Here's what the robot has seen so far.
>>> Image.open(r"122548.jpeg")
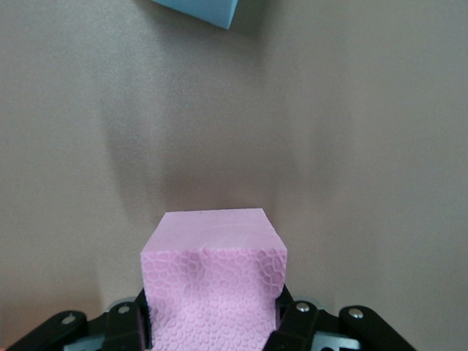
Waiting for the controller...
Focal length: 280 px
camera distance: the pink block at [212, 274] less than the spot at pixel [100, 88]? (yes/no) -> Yes
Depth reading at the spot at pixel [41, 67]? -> About 154 millimetres
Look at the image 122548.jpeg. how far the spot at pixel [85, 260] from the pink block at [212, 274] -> About 101 millimetres
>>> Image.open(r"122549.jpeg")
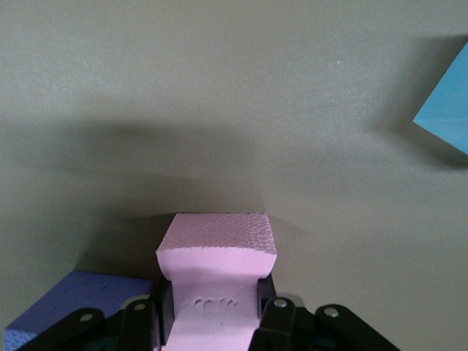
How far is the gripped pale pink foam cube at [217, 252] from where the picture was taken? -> About 132 millimetres
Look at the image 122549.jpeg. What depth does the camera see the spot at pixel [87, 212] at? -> About 197 millimetres
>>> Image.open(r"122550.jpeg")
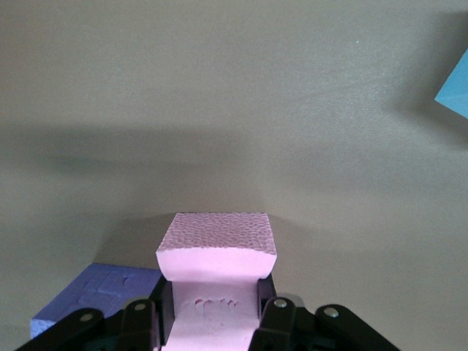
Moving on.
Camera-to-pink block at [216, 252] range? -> About 133 millimetres
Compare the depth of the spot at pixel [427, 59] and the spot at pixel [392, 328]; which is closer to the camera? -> The spot at pixel [427, 59]
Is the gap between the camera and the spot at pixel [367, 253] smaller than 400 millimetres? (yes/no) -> Yes
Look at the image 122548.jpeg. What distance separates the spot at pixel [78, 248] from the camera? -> About 173 millimetres
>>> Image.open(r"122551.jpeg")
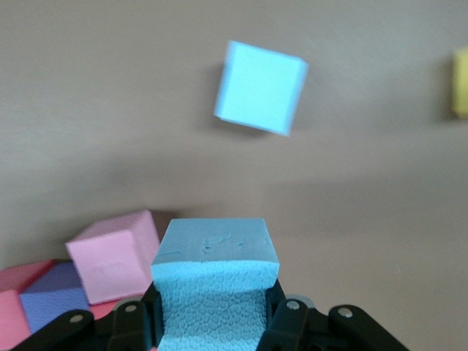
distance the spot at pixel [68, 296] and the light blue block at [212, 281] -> About 200 millimetres
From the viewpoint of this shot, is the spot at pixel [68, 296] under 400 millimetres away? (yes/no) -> Yes
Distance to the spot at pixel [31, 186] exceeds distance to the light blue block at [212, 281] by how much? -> About 168 millimetres
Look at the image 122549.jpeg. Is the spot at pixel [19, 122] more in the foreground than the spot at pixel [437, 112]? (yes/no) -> No
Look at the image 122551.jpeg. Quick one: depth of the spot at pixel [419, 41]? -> About 274 millimetres
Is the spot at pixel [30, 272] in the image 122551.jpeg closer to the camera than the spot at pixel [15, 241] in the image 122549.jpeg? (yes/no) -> No
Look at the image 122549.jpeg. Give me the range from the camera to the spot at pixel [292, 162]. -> About 185 millimetres
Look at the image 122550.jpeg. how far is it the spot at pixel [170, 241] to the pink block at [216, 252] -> About 26 millimetres
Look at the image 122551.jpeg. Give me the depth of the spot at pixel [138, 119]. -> About 287 millimetres
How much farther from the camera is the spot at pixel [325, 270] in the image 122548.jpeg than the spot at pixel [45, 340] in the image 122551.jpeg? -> 98 millimetres
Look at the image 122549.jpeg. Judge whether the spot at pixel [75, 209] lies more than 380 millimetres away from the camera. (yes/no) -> No
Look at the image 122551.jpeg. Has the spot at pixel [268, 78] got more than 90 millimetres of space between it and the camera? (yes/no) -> Yes
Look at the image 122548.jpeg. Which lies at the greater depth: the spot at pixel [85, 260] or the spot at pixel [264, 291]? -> The spot at pixel [85, 260]
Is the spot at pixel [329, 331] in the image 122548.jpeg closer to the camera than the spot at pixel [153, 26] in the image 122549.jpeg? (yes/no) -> Yes
